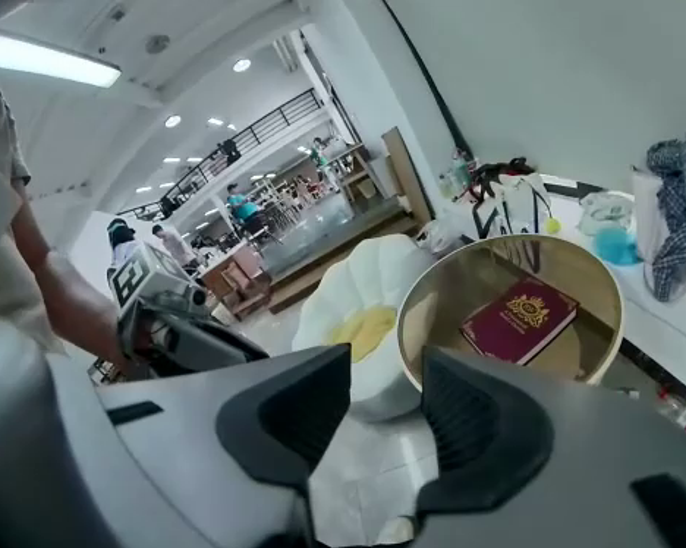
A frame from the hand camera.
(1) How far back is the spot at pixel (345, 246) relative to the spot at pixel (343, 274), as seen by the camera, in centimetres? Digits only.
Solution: 112.9
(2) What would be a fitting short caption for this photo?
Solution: Gripper facing two bowls in a workshop
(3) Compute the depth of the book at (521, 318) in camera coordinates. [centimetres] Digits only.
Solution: 37.7
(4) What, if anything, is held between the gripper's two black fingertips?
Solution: Nothing is held; the gap between the fingertips is open.
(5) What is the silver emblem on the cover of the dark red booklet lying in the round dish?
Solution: The emblem on the cover is gold, not silver.
